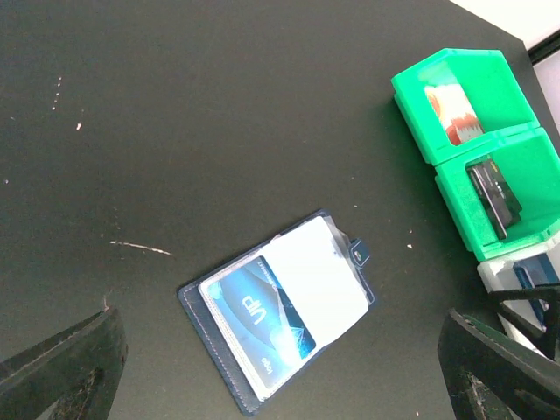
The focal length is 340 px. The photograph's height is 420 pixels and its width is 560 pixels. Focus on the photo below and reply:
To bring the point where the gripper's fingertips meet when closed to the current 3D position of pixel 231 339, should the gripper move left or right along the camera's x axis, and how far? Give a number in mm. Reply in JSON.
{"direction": "left", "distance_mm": 36}

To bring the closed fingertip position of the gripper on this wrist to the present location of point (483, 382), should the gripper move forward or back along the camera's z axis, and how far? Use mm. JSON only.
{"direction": "back", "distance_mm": 19}

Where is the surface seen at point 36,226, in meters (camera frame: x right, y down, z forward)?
(-0.158, 0.009, 0.219)

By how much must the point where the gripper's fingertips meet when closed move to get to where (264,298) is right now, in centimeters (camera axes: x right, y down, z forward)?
(-1.3, 3.3, 16.8)

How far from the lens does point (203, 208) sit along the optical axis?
0.905 ft

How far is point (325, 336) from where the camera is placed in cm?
27.7

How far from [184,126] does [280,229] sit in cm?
12.1

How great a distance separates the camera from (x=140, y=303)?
9.18 inches

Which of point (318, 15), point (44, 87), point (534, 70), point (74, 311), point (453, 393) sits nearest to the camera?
point (453, 393)

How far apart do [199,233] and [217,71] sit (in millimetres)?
162

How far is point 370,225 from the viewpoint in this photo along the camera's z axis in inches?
14.03

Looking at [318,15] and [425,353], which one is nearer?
[425,353]

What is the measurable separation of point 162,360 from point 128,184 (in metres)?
0.127

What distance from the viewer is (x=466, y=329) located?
82 mm

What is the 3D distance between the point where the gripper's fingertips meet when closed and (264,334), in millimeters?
169

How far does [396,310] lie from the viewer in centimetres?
33.8

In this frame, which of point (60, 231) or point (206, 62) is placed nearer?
point (60, 231)

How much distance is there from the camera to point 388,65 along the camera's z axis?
0.467m

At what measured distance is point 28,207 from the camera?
0.722ft

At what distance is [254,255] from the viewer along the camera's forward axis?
274mm

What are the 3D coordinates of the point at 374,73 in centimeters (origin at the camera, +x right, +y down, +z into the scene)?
(12.3, -18.2, 44.5)

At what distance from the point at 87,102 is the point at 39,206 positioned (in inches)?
3.47

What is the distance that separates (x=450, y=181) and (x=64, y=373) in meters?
0.400

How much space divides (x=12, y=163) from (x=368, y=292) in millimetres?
299

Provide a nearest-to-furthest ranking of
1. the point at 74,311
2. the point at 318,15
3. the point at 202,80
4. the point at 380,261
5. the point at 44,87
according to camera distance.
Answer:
1. the point at 74,311
2. the point at 44,87
3. the point at 202,80
4. the point at 380,261
5. the point at 318,15

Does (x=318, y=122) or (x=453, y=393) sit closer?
(x=453, y=393)

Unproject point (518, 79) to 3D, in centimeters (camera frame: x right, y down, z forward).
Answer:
(47.0, -26.4, 67.0)
